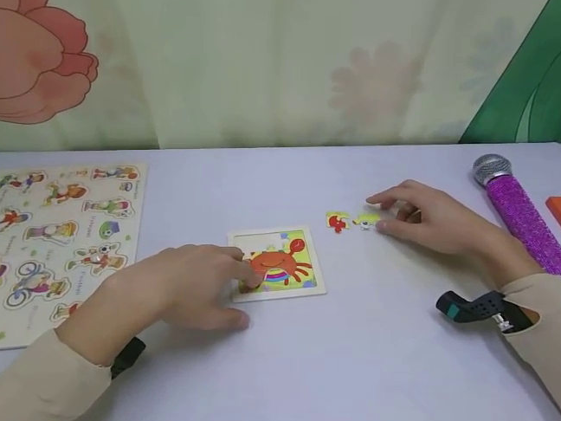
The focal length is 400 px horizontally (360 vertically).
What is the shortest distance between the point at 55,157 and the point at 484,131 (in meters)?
0.714

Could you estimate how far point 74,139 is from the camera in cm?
64.1

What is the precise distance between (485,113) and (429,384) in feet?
1.619

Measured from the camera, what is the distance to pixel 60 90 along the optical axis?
1.885 ft

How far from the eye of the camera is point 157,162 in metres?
0.618

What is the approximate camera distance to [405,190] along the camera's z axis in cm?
52.8

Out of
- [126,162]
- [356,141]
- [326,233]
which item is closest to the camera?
[326,233]

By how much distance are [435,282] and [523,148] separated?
358mm

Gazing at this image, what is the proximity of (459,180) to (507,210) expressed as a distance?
8.8 cm

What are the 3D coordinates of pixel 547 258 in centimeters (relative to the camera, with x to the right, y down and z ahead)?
(31.5, 6.2, 49.7)

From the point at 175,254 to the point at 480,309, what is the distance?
1.027 ft

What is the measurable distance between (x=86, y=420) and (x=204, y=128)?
45.5 cm

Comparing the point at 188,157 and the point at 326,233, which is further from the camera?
the point at 188,157

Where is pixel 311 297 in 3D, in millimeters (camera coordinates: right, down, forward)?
(35, 110, 478)

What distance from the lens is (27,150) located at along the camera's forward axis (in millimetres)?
642

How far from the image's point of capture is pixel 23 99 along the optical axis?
22.41 inches

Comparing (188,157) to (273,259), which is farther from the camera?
(188,157)

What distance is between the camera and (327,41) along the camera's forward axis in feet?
1.813

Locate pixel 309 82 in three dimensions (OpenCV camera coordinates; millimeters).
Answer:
(44, -214, 600)

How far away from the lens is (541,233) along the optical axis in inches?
20.39

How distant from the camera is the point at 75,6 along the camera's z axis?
48.2 cm

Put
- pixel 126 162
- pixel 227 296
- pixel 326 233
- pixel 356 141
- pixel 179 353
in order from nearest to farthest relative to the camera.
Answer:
1. pixel 179 353
2. pixel 227 296
3. pixel 326 233
4. pixel 126 162
5. pixel 356 141
